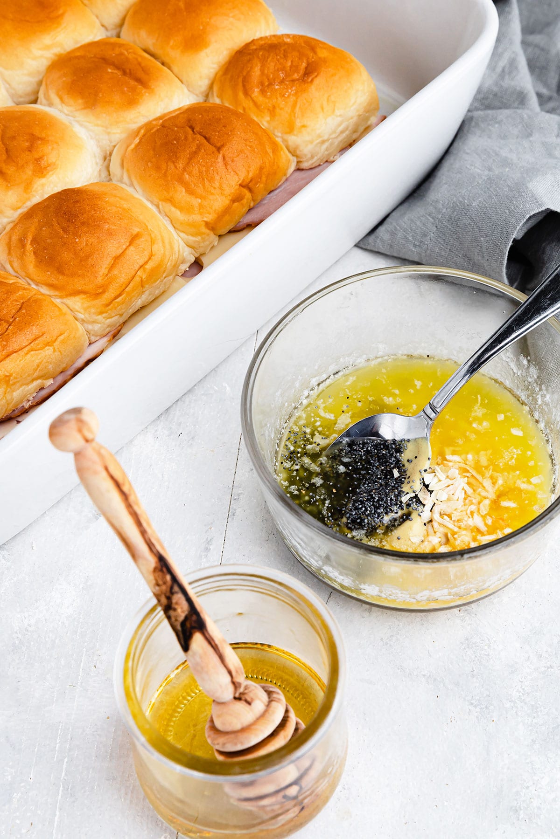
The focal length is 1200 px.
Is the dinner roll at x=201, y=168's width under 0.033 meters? No.
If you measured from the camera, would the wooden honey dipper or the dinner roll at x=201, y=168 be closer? The wooden honey dipper.
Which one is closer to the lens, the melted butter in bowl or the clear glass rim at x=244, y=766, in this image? The clear glass rim is nearer the lens.
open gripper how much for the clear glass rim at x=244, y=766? About 0.071 meters across.
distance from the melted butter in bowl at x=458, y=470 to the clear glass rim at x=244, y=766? I'd say 0.154 meters.
